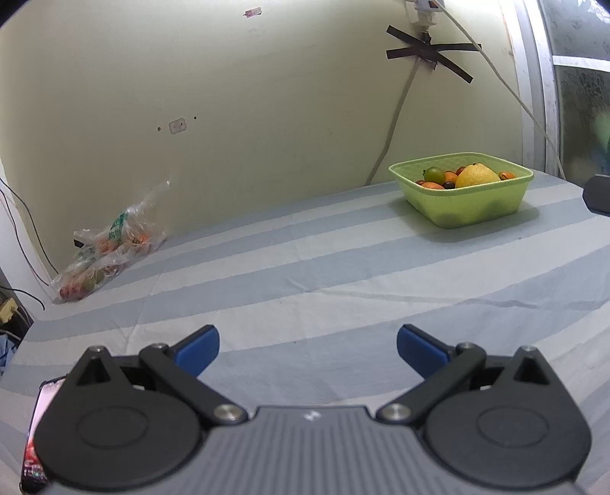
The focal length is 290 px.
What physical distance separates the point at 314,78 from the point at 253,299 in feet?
1.310

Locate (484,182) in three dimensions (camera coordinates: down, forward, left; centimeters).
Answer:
(-9.2, 28.2, -20.3)

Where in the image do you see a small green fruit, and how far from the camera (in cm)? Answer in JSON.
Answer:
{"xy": [435, 174], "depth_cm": 34.1}

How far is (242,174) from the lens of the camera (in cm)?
51.2

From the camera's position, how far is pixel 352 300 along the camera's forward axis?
249 mm

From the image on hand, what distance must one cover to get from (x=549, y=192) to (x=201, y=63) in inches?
24.81

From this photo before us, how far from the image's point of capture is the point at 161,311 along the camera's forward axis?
308 millimetres

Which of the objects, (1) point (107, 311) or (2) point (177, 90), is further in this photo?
(2) point (177, 90)

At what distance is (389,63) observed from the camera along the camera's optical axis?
423 millimetres

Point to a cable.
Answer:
[393,126]

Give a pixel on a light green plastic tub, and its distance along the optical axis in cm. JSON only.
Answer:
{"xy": [477, 208], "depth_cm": 28.6}

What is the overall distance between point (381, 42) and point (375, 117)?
15.7 centimetres

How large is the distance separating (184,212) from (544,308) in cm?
59.4

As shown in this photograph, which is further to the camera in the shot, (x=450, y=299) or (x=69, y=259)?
(x=69, y=259)

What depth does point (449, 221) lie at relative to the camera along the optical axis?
30.2 centimetres

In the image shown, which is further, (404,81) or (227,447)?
(404,81)

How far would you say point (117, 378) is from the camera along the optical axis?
0.205 feet

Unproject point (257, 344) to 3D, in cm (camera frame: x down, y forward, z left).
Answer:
(7.1, 23.2, 4.7)

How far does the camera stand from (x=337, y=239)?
0.356 m

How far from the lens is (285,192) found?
0.538 metres

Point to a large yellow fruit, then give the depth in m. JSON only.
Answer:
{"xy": [477, 176], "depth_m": 0.286}

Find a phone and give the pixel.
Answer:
(44, 399)
